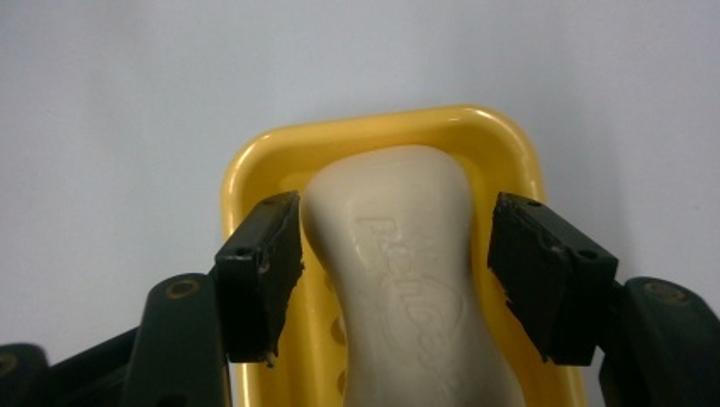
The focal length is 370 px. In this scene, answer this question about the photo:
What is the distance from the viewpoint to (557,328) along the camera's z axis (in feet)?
0.232

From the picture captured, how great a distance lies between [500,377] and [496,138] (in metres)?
0.064

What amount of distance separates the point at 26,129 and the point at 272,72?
10.0cm

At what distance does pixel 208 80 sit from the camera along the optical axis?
14.7 cm

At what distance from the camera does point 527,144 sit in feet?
0.345

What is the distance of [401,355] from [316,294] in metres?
0.048

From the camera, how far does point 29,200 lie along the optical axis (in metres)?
0.141

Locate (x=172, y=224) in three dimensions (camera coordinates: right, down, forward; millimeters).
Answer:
(-71, 8, 140)

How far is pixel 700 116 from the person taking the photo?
14.5cm

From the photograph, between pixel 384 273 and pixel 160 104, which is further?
pixel 160 104

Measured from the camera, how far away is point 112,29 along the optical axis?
0.492ft

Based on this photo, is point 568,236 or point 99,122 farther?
point 99,122

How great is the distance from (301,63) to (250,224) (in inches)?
3.60

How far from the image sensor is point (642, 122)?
0.474 feet

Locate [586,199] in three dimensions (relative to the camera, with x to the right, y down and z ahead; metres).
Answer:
(0.087, -0.001, 0.141)

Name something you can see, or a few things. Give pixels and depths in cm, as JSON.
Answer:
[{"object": "yellow soap dish", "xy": [245, 170], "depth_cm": 10.8}]

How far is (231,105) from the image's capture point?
5.73 inches
